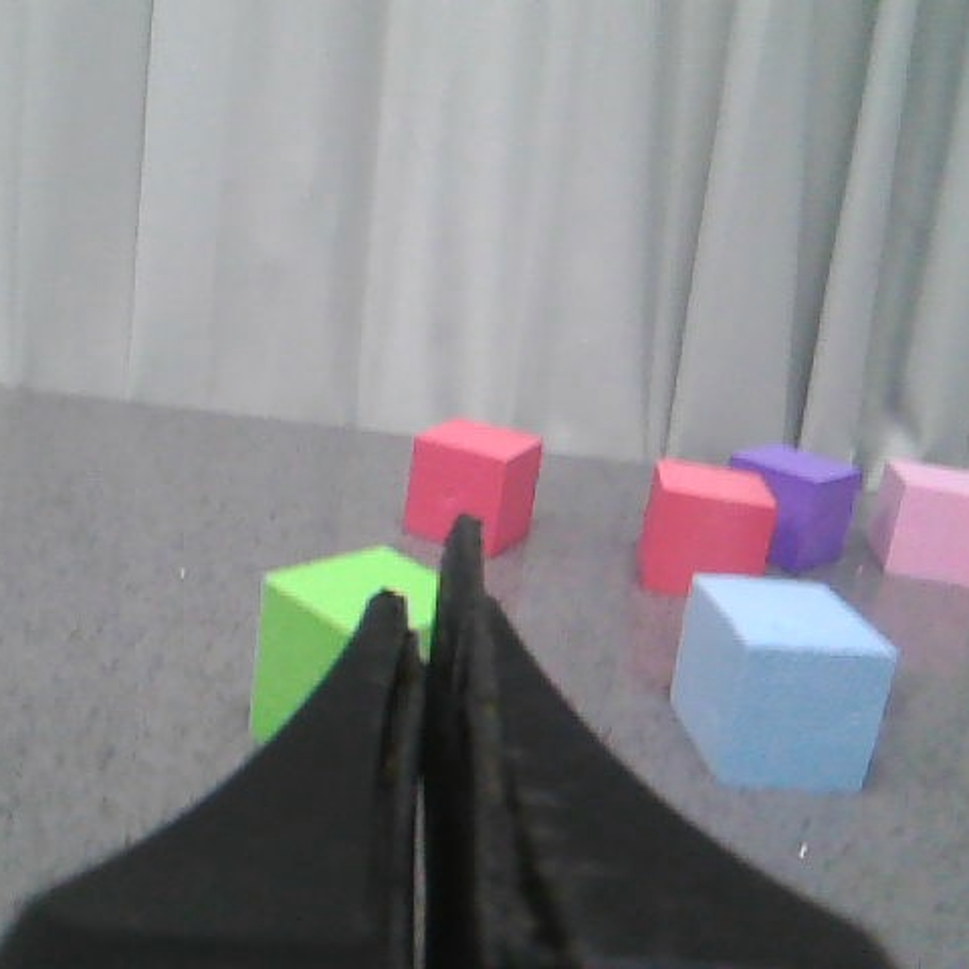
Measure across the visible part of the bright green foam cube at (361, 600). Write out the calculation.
True size ≈ 7.2 cm
Edges: (255, 663), (422, 565)
Apparent size = √((422 − 255)² + (663 − 565)²) = 194 px
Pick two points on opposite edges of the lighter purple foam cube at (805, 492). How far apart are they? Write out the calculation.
True size ≈ 7.9 cm
Edges: (786, 445), (832, 559)
Apparent size = √((832 − 786)² + (559 − 445)²) = 123 px
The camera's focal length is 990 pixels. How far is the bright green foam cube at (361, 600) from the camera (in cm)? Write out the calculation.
Distance from the camera = focal length × true size ÷ apparent size = 990 × 7.2 ÷ 194 = 36.7 cm
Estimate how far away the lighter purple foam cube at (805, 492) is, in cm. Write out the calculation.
Distance from the camera = focal length × true size ÷ apparent size = 990 × 7.9 ÷ 123 = 63.6 cm
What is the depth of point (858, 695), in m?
0.376
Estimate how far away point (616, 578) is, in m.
0.572
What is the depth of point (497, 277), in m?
0.790
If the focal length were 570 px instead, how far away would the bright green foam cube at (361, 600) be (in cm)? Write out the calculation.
Distance from the camera = focal length × true size ÷ apparent size = 570 × 7.2 ÷ 194 = 21.2 cm
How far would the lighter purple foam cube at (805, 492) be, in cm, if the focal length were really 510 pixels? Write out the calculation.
Distance from the camera = focal length × true size ÷ apparent size = 510 × 7.9 ÷ 123 = 32.8 cm
